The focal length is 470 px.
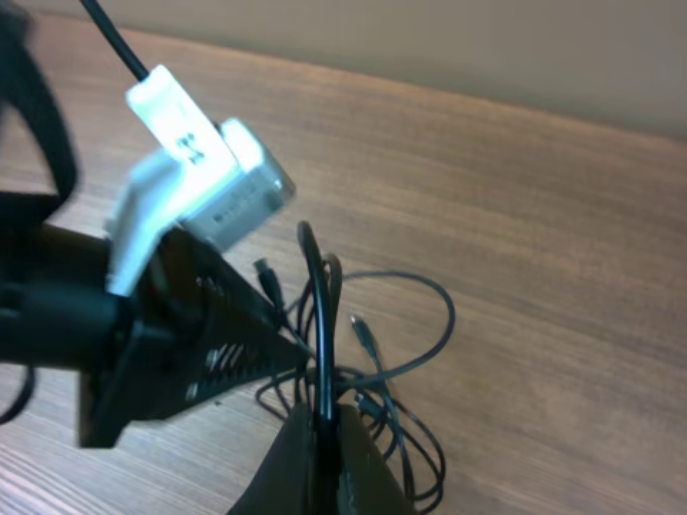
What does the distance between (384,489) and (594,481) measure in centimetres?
38.0

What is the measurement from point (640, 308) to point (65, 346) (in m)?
0.438

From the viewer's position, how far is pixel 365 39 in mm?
521

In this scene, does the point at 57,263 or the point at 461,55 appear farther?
the point at 461,55

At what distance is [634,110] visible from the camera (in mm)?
489

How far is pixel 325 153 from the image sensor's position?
507mm

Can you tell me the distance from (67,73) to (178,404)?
1.906 ft

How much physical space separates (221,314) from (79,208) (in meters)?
0.409

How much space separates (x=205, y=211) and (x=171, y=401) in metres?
0.082

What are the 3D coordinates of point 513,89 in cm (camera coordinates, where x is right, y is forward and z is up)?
(18.6, 51.5, 18.5)

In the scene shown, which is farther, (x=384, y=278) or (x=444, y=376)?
(x=384, y=278)

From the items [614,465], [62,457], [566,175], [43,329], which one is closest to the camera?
[43,329]

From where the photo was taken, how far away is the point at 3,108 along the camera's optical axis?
0.463 ft

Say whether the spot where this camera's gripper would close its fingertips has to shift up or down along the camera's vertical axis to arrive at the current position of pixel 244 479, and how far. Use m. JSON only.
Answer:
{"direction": "down", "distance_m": 0.148}

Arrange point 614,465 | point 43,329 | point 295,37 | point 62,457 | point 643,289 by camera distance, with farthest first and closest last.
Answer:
point 295,37
point 643,289
point 62,457
point 614,465
point 43,329

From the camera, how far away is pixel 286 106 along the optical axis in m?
0.539

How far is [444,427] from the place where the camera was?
1.258ft

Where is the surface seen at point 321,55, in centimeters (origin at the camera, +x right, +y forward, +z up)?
(-2.8, 56.3, 24.7)

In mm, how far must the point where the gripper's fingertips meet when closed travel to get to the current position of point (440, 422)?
319

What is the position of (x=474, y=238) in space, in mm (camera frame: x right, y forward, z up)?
(125, 452, 19)

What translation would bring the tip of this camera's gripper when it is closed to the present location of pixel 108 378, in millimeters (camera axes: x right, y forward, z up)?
(-83, 72, -10)

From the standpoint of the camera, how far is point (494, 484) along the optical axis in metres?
0.364

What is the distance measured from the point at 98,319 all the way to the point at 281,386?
254 millimetres

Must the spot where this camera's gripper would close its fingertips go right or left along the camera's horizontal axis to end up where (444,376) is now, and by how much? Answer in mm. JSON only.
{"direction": "right", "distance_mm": 90}

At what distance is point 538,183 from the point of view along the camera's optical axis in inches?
18.56

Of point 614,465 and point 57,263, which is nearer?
point 57,263

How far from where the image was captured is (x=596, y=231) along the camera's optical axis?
446 mm
